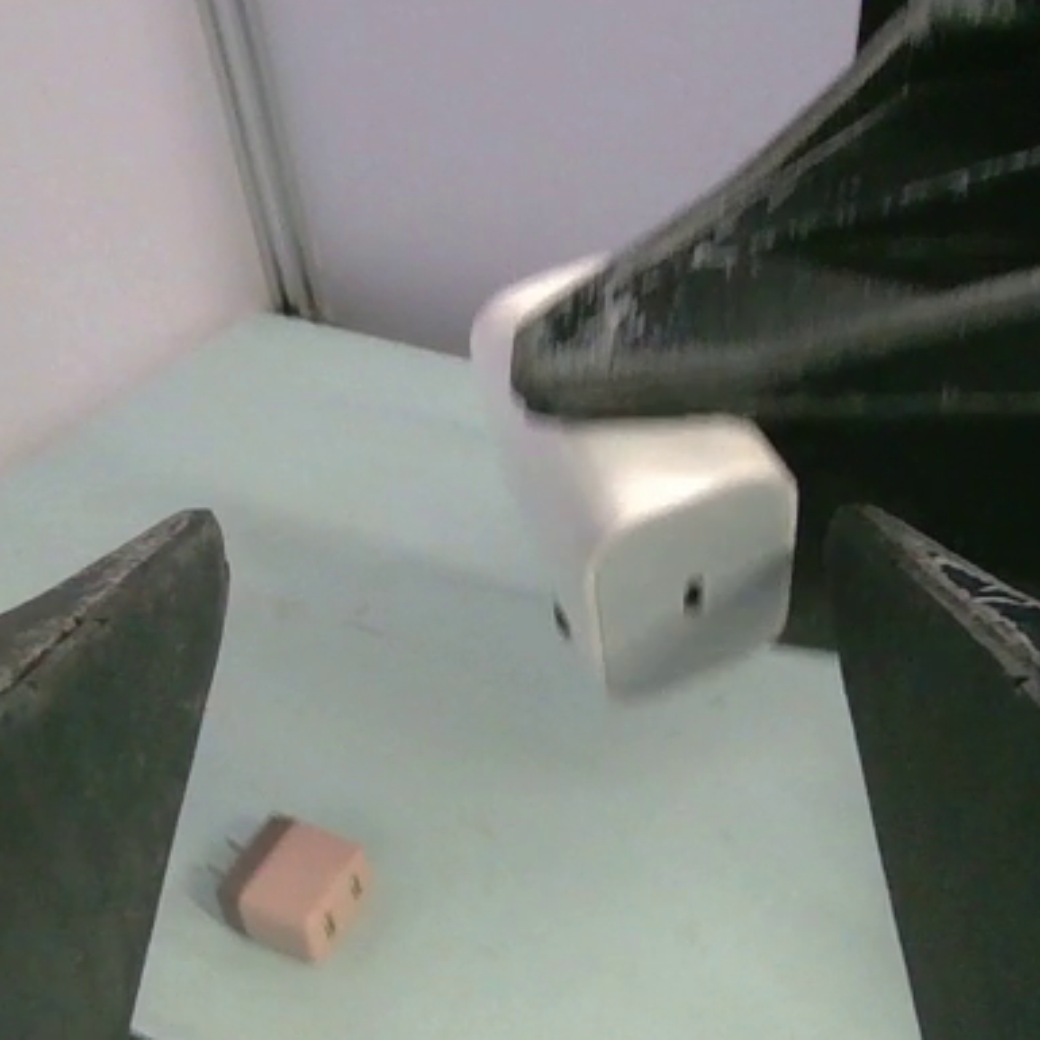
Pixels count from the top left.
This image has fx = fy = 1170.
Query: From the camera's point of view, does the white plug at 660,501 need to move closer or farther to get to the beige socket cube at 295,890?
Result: farther
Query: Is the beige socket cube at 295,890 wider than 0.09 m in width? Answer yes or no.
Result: No
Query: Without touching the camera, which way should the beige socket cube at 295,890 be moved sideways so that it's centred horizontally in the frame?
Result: right
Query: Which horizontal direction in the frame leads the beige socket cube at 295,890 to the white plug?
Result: right
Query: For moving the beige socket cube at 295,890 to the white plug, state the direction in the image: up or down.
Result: up
